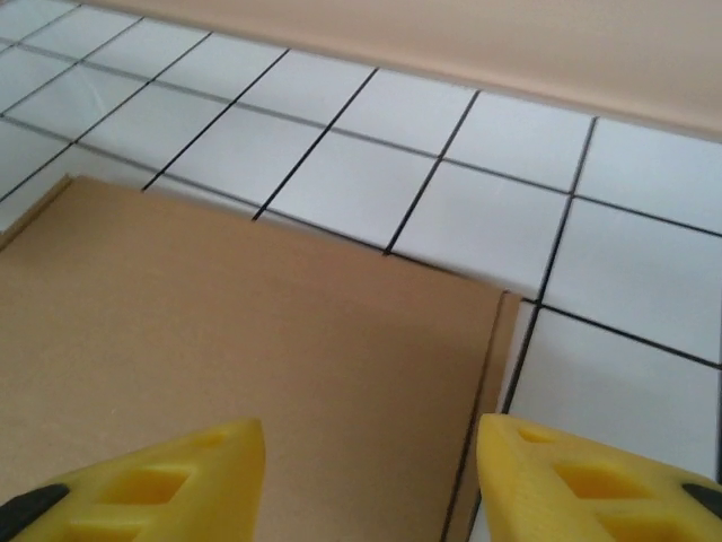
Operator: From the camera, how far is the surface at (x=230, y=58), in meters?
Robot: 0.450 meters.
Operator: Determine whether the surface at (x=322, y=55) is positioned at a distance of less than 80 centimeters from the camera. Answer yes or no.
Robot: Yes.
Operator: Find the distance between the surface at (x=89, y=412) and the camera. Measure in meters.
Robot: 0.243 meters.
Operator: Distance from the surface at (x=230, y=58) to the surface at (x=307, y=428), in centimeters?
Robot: 38.6 centimeters.
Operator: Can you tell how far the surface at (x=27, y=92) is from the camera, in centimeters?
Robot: 43.6 centimeters.
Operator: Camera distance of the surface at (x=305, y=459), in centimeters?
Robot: 22.4 centimeters.
